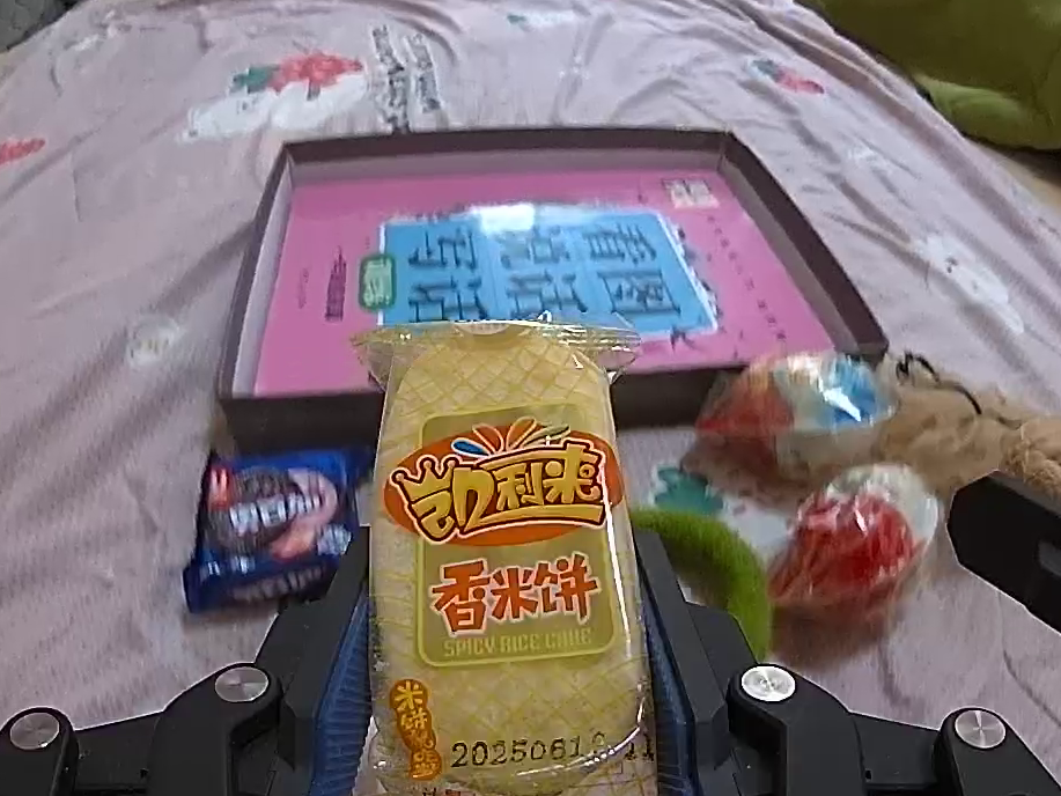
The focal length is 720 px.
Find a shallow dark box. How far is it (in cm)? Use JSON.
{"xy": [803, 236], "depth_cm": 37.7}
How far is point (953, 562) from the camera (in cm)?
24.4
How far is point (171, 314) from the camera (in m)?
0.340
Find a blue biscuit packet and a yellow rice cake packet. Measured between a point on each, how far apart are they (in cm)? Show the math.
Blue biscuit packet: at (277, 525), depth ~ 23.6 cm
Yellow rice cake packet: at (508, 554), depth ~ 9.9 cm
Offset across the image ~ 8.7 cm
Depth offset = 23.6 - 9.9 = 13.7 cm
Straight-line distance = sqrt(offset across the image**2 + depth offset**2) = sqrt(8.7**2 + 13.7**2) = 16.2 cm
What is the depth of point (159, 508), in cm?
25.8
